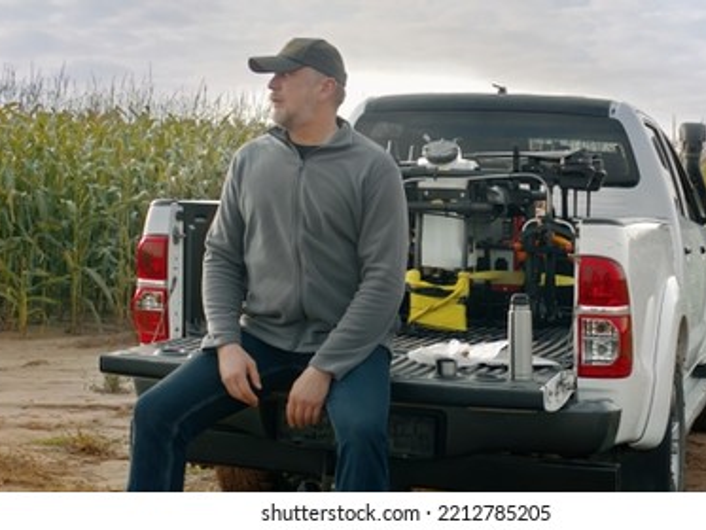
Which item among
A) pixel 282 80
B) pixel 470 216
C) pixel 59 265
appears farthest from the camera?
pixel 59 265

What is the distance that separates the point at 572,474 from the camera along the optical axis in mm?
4061

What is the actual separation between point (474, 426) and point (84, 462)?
2.60 metres

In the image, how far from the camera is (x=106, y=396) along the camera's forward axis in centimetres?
786

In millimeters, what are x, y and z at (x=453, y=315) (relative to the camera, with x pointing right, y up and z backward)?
(308, -154, -4688)

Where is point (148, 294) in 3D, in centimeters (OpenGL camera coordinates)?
(-62, -9, -467)

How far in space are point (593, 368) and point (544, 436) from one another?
23cm

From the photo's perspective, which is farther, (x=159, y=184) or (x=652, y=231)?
(x=159, y=184)

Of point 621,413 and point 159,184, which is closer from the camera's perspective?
point 621,413

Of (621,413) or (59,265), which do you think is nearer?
(621,413)

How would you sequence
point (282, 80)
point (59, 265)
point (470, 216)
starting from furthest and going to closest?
point (59, 265), point (470, 216), point (282, 80)

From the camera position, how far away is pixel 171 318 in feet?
15.3

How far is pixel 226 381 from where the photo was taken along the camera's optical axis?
3.74 m

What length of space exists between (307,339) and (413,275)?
3.17 ft

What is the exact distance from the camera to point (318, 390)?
3683mm

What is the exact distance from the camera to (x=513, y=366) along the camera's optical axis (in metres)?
3.95

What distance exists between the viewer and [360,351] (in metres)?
3.69

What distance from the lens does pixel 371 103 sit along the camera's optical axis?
5966 mm

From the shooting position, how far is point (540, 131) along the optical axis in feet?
19.1

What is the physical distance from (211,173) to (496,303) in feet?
20.9

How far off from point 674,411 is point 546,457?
2.08 feet

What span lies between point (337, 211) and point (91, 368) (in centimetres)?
545

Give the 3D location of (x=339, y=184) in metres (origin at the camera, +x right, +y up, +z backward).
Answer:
(-0.03, 0.20, -3.75)
